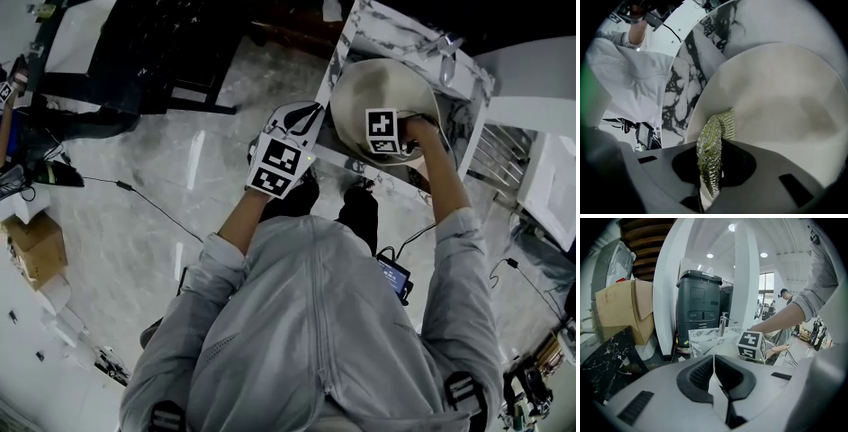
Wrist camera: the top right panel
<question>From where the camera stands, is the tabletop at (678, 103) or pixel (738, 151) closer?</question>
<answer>pixel (738, 151)</answer>
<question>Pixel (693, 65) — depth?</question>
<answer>8.8 centimeters</answer>
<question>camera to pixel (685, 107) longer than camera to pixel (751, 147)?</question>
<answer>yep</answer>
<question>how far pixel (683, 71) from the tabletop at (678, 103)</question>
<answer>4.7 centimeters</answer>
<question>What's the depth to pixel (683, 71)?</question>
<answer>7.8 centimeters</answer>
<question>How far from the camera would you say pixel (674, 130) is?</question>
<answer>8.6 centimeters</answer>
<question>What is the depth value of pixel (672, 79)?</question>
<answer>7.0 centimeters</answer>
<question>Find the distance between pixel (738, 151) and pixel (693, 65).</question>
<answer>13.6 centimeters</answer>
